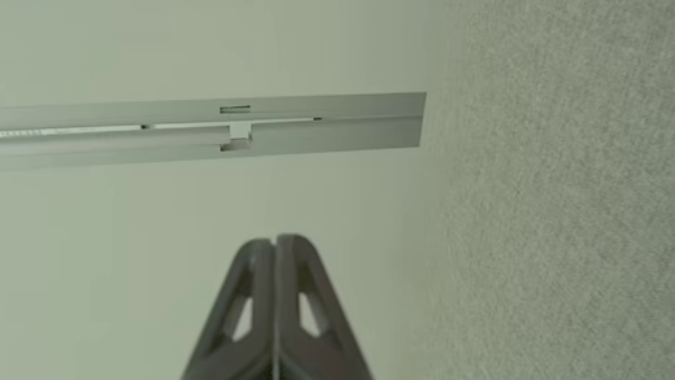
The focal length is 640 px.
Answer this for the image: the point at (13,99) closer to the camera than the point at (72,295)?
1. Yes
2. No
1
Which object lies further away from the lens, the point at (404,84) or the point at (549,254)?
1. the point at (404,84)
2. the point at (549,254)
1
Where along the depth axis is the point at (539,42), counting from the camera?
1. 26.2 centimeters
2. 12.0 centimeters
1
